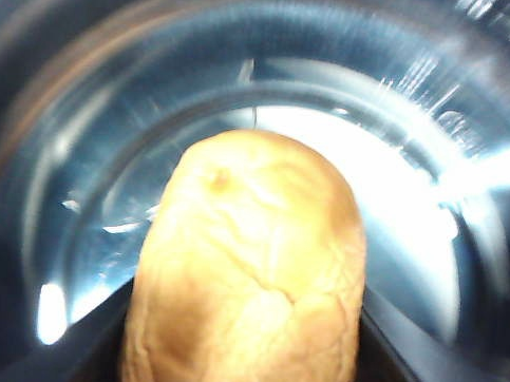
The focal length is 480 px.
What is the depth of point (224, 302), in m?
0.087
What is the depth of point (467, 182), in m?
0.141
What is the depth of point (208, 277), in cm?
8.9
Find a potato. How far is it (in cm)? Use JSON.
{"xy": [242, 335], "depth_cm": 8.5}
